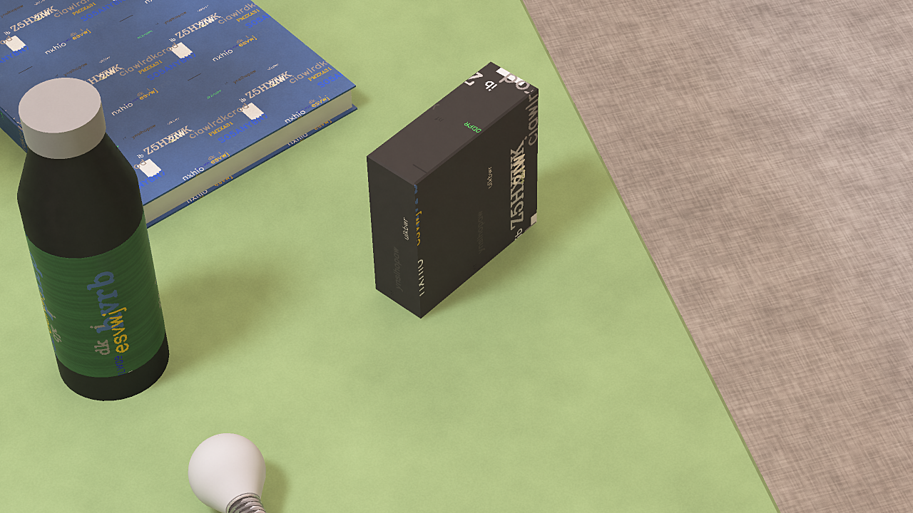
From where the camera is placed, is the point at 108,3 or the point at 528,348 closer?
the point at 528,348

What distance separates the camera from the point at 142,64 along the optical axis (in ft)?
3.156

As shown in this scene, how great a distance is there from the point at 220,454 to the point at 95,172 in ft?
0.385

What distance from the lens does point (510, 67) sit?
0.978 metres

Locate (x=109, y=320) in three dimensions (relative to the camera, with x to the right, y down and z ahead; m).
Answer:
(-0.136, 0.025, 0.808)

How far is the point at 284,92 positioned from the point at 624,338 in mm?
205

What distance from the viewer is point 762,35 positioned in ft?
6.928

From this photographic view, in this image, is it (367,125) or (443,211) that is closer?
(443,211)

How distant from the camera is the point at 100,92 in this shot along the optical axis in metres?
0.949

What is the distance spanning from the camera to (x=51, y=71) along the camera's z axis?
0.960 metres

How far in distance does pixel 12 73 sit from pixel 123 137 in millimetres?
72

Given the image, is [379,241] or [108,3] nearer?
[379,241]

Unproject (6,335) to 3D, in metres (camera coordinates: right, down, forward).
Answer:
(-0.189, 0.033, 0.867)

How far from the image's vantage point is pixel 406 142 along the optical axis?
2.715ft

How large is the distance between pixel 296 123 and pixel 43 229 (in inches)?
7.58

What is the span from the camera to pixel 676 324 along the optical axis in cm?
86.4

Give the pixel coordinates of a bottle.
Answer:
(89, 245)

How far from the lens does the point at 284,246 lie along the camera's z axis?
0.900m
